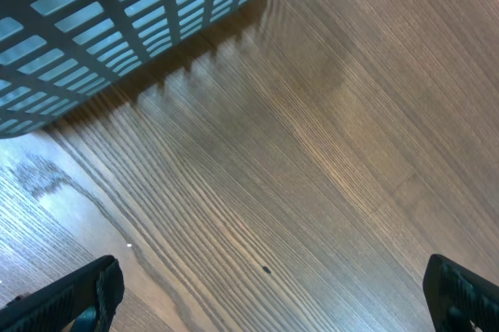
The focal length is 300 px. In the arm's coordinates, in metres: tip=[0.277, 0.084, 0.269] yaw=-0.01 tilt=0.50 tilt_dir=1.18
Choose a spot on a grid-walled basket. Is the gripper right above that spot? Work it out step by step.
Grid-walled basket: pixel (61, 44)
Going straight down, the gripper lands at: (226, 192)
Error right in the image ≈ -0.108 m
Error up in the image ≈ 0.106 m
Image right, in the arm's axes = (cos(yaw), sin(yaw)) = (cos(-0.01), sin(-0.01)) = (1.000, -0.010)
Image up, in the arm's axes = (-sin(yaw), cos(yaw)) = (0.010, 1.000)
Move = error right × image right + error up × image up = -0.108 × (1.000, -0.010) + 0.106 × (0.010, 1.000) = (-0.107, 0.107) m
New position = tip + move = (0.277, 0.084) + (-0.107, 0.107) = (0.170, 0.191) m
Length of the move = √((-0.107)² + 0.107²) = 0.151 m
Lined up (within 0.02 m)? 0.151 ≥ 0.02, so no
